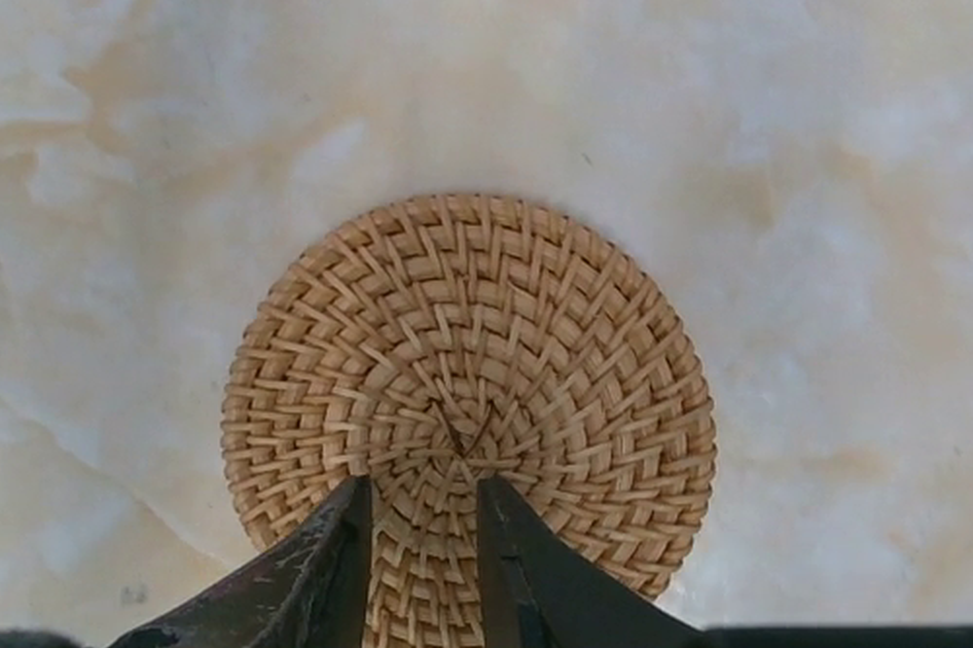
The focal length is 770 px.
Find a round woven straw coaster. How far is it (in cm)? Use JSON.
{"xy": [458, 341], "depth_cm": 14.9}
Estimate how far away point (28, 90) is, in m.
0.152
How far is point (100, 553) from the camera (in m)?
0.164
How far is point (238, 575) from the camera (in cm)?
9.5
